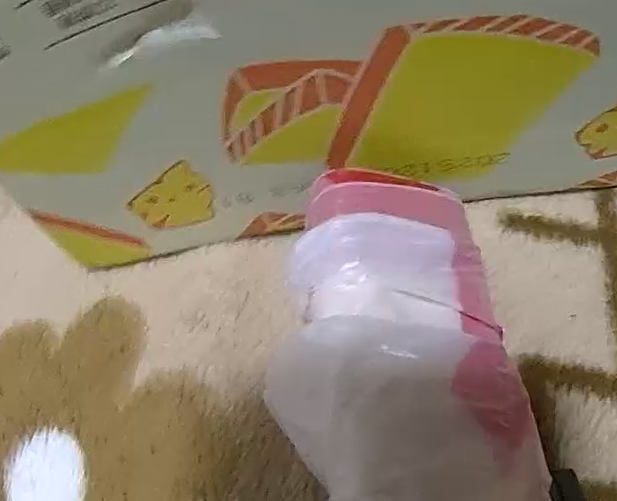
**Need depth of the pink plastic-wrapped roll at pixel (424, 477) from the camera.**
about 8.8 cm

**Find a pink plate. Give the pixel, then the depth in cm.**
I don't see any pink plate in this image.

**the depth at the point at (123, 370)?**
about 16.1 cm

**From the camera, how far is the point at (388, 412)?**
about 9.4 cm

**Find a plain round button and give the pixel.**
I don't see a plain round button.

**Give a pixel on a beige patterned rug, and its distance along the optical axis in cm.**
(104, 404), 15.5 cm

